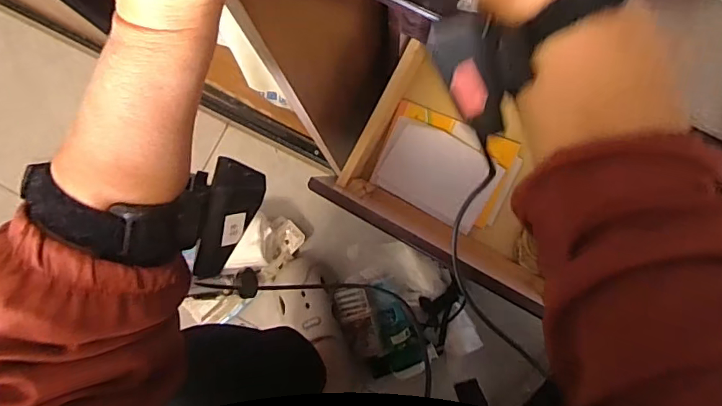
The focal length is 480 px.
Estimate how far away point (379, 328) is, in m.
0.76
